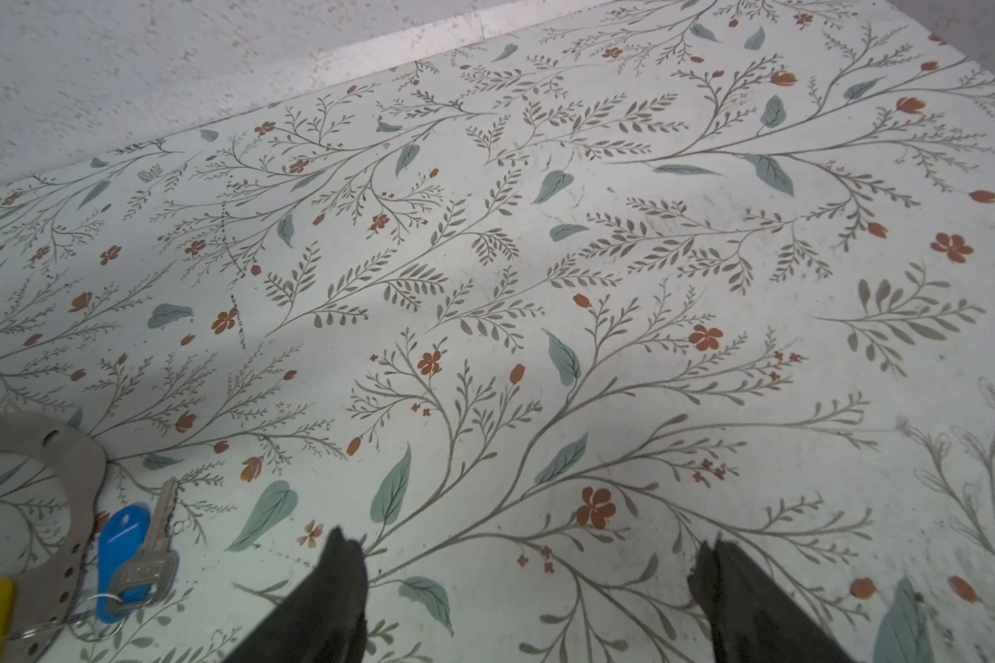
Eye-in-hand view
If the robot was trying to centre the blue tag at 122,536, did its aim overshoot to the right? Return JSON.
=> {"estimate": "yes"}
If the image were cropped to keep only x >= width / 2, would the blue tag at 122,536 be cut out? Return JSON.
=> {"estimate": "yes"}
